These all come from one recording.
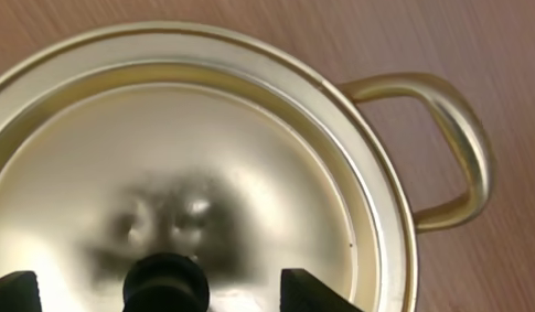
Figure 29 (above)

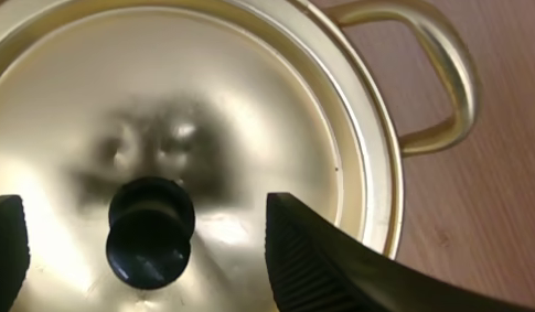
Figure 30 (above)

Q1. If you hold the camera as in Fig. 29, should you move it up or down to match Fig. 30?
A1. down

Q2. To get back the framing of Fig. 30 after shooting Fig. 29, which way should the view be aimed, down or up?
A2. down

